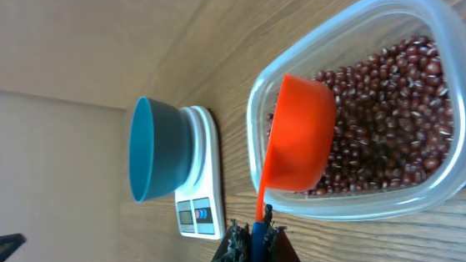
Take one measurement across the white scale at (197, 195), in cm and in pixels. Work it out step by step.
True size: about 20.6 cm
Edges: (191, 107), (202, 237)
Apparent size = sqrt((202 - 191)^2 + (237 - 107)^2) = 130 px
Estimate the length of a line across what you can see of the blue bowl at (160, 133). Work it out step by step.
True size: about 13.8 cm
Edges: (160, 102), (160, 195)
Apparent size = 195 - 102 = 93 px
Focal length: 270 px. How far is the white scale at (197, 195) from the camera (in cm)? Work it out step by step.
Distance = focal length * true size / apparent size = 270 * 20.6 / 130 = 42.8 cm
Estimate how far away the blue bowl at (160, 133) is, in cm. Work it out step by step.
Distance = focal length * true size / apparent size = 270 * 13.8 / 93 = 40.1 cm
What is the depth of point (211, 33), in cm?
49.0
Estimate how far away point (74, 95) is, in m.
0.95
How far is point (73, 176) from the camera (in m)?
1.01
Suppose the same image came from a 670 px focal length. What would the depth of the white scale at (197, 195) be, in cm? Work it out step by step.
Distance = focal length * true size / apparent size = 670 * 20.6 / 130 = 106.2 cm
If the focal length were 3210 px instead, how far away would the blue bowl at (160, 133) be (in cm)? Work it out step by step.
Distance = focal length * true size / apparent size = 3210 * 13.8 / 93 = 476.3 cm
